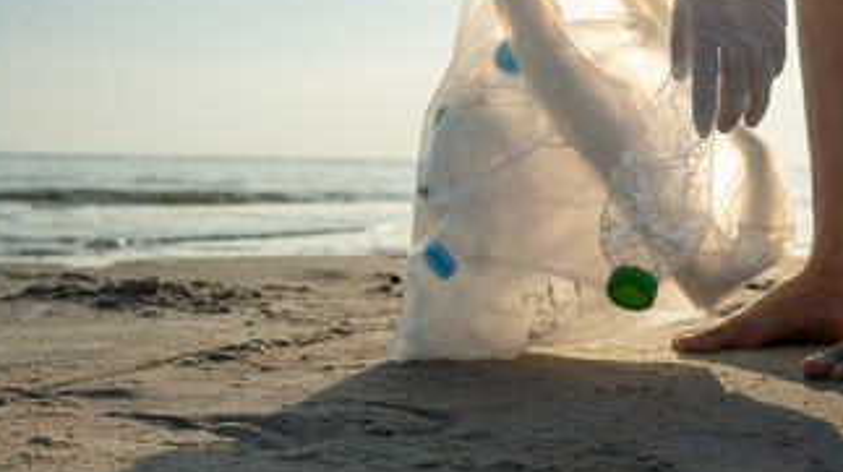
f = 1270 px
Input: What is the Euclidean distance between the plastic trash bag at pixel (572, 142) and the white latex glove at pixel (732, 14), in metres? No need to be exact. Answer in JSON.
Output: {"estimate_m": 0.2}
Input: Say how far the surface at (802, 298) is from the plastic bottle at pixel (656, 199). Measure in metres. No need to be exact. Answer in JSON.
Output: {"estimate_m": 0.3}
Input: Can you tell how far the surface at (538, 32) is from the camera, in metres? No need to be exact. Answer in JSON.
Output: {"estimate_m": 1.3}
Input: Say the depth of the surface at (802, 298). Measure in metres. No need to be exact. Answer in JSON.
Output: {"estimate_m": 1.5}
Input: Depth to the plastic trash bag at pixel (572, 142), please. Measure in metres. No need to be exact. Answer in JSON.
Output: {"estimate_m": 1.3}
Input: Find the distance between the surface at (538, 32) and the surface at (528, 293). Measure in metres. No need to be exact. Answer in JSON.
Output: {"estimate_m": 0.3}
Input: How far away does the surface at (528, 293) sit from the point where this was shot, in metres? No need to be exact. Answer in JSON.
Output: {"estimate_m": 1.3}
